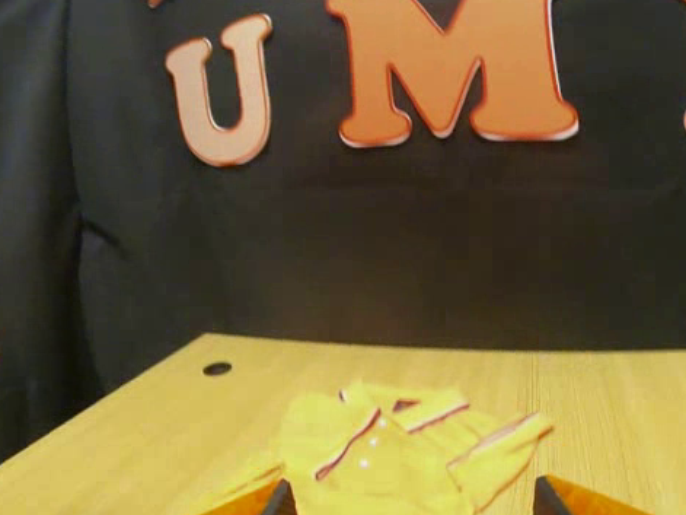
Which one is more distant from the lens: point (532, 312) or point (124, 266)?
point (124, 266)
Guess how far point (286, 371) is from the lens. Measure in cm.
74.3
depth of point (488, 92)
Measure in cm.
60.0
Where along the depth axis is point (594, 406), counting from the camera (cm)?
50.1
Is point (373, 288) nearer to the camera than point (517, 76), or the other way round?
point (517, 76)
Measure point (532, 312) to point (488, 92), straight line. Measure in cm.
38.7
